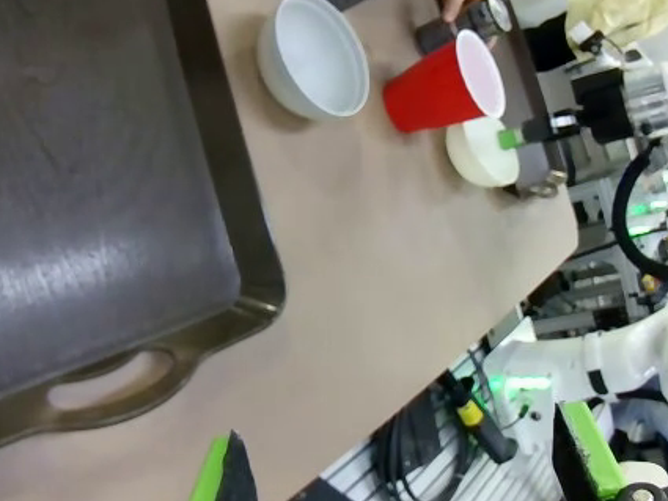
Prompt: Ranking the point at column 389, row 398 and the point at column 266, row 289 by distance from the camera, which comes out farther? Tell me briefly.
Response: The point at column 389, row 398.

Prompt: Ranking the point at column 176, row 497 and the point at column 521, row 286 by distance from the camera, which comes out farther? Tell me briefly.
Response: The point at column 521, row 286.

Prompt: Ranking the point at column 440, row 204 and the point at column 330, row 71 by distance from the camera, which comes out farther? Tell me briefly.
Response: The point at column 440, row 204.

